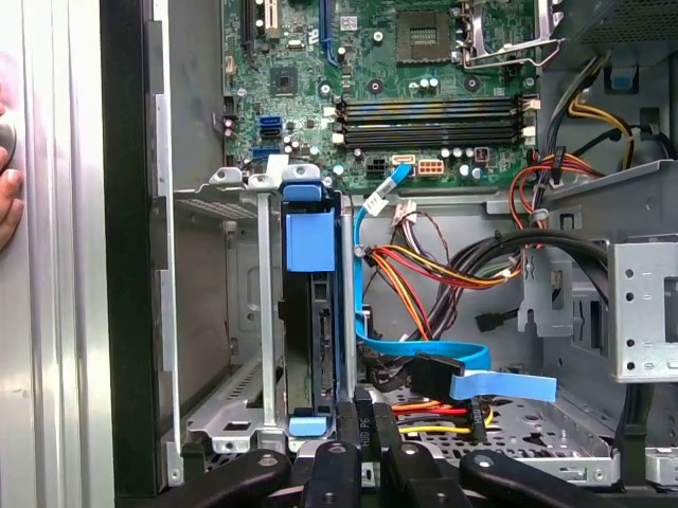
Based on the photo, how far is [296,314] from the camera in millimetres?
195

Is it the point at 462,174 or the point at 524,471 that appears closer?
the point at 524,471

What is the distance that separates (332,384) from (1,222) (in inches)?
13.01

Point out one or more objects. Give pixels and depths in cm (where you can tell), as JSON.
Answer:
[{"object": "cables", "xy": [424, 264]}, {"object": "board", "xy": [424, 64], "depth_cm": 32.8}, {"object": "disk", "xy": [316, 329], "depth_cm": 19.6}, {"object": "blue rail", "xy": [309, 241], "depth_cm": 19.1}, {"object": "cage", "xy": [213, 189], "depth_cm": 20.4}]

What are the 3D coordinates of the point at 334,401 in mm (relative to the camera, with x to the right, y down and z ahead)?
(-2, 65, 191)

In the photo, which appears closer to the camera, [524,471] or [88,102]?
[524,471]

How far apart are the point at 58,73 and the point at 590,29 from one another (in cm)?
41.4

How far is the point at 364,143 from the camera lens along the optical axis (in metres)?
0.324

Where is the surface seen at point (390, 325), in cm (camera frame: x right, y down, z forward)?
(4.2, 5.4, 34.4)

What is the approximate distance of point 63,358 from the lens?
14.14 inches

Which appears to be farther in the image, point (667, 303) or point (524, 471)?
point (667, 303)

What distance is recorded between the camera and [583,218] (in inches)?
10.50

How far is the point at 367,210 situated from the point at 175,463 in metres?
0.179

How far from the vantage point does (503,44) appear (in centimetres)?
32.4

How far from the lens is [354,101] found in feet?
1.068

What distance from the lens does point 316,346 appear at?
0.195 metres

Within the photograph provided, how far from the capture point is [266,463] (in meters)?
0.109

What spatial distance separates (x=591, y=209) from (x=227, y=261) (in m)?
0.266
